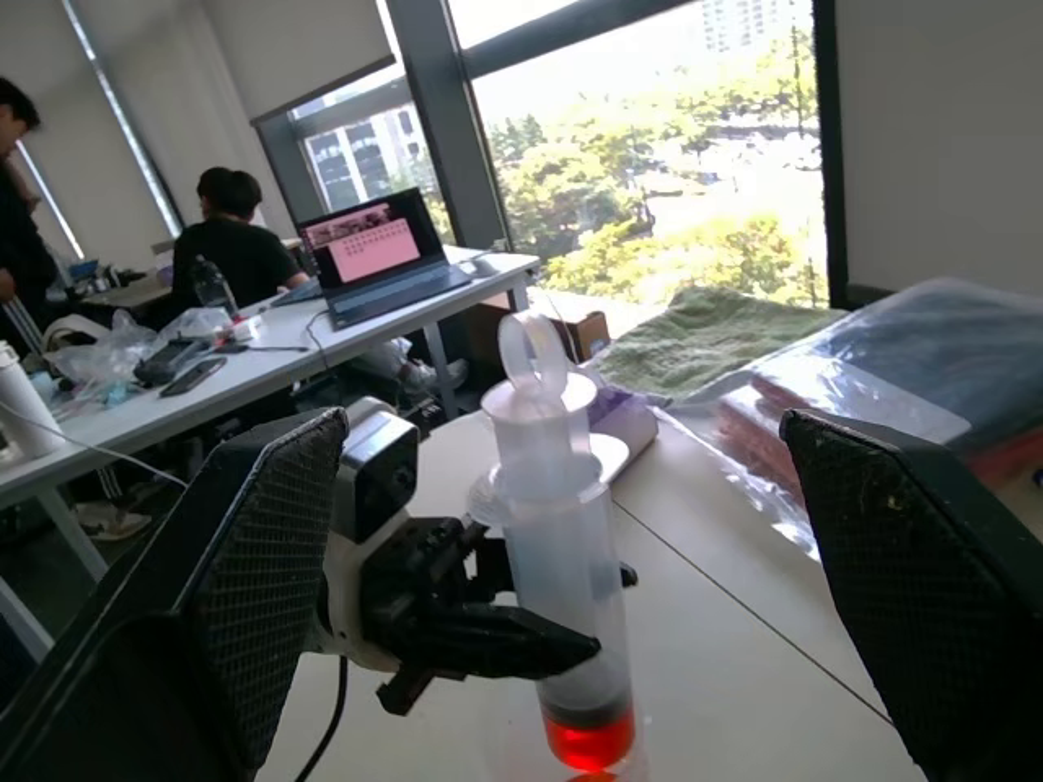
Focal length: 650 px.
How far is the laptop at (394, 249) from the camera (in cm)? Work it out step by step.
Physical size ~ 32.1 cm
Edges: (320, 276), (437, 235)
Apparent size = sqrt((437 - 320)**2 + (276 - 235)**2) = 124 px
Depth = focal length * physical size / apparent size = 650 * 32.1 / 124 = 168.3 cm
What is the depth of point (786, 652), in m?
0.387
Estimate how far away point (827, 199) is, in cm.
101.0
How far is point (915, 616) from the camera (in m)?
0.070
